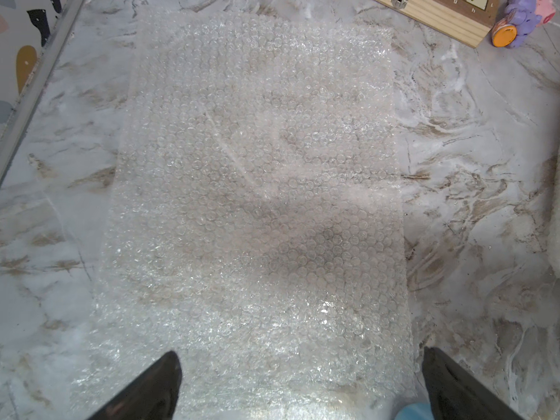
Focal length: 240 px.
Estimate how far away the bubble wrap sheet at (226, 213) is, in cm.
24.7
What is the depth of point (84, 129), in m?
0.251
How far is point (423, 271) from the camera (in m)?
0.257
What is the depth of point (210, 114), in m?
0.269
